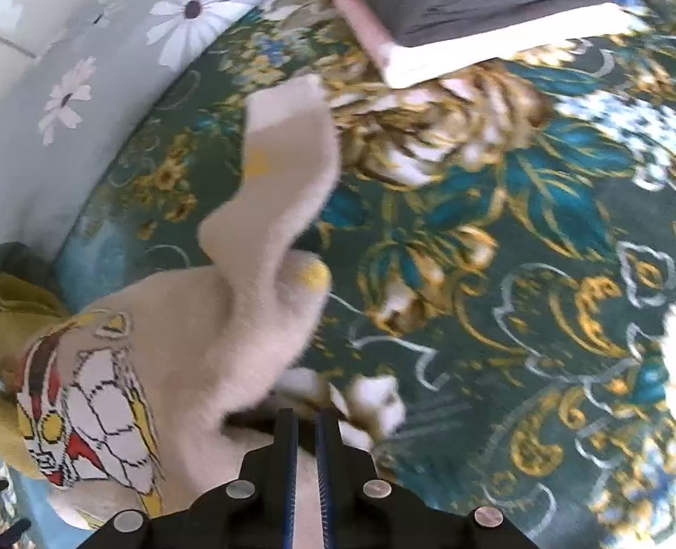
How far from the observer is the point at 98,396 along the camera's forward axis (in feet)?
0.63

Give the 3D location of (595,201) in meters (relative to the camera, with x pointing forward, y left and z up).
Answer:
(0.223, -0.197, 0.063)

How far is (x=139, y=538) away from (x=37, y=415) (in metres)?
0.25

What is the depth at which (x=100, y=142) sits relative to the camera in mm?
405

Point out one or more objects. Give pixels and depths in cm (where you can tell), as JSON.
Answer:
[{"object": "teal floral blanket", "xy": [499, 263], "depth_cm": 24.0}, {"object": "cream sweater", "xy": [199, 357]}, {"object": "pale daisy-print quilt", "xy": [175, 16]}]

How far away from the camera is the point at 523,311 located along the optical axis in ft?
0.75

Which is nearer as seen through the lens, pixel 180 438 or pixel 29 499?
pixel 180 438

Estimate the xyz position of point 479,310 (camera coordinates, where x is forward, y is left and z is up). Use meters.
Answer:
(0.239, -0.099, -0.023)

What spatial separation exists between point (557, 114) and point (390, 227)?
0.599ft

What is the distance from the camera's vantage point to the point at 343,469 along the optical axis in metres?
0.08

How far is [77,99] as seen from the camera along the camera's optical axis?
40.7 centimetres

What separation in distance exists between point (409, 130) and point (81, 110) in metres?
0.47

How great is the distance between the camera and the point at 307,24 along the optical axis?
13.79 inches

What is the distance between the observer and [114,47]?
1.327 feet

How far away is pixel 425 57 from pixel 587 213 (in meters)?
0.17

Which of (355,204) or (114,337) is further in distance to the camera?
(355,204)

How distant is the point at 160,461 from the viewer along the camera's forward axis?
183 mm
